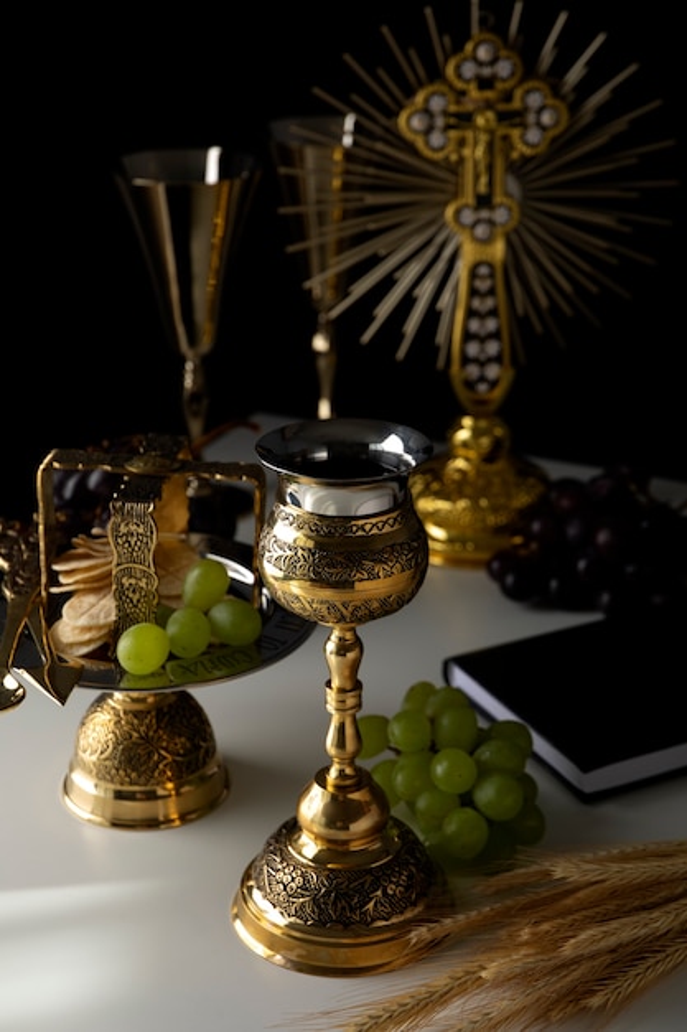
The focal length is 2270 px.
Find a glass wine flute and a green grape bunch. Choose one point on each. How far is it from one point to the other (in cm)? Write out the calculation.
Glass wine flute: at (317, 223), depth ≈ 135.6 cm
Green grape bunch: at (455, 775), depth ≈ 98.6 cm
Gap in the image plane ≈ 29.4 cm
Depth gap = 135.6 − 98.6 = 37.0 cm
Straight-line distance = √(gap in the image plane² + depth gap²) = √(29.4² + 37.0²) = 47.3 cm
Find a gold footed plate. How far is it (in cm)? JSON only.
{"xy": [163, 719], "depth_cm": 102.8}
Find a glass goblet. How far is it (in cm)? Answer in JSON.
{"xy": [188, 246], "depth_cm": 127.4}
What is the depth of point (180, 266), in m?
1.284
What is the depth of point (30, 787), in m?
1.063
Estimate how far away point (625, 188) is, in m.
1.504
